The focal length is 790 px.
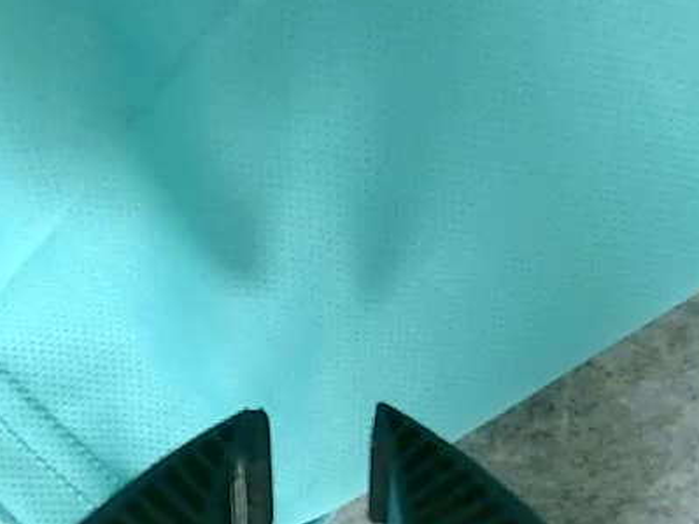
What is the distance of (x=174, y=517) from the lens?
0.322 feet

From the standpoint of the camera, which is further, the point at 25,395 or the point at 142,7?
the point at 25,395

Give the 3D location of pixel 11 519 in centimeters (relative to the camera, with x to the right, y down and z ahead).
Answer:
(-7.6, 5.8, 17.3)

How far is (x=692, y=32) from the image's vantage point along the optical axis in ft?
0.473

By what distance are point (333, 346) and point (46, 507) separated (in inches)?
2.97

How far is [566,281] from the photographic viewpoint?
166 mm

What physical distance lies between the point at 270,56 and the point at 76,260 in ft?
0.178

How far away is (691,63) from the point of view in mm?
147

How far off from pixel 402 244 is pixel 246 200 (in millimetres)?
32

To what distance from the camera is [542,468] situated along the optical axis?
0.191m

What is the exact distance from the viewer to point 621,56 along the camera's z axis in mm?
145

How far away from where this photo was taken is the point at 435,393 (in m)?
0.176

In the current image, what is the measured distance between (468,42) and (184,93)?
50 mm

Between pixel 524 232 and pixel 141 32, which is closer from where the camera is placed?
pixel 141 32

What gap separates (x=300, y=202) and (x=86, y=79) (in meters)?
0.043

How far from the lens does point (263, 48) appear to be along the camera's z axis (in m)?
0.137

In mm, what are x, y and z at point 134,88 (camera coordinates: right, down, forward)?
(-37, -30, 138)

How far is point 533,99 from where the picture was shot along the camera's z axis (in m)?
0.147

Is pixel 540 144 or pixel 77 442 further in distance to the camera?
pixel 77 442

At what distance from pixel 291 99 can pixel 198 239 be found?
0.107 feet

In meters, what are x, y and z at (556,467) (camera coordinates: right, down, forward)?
(0.050, 0.050, 0.191)
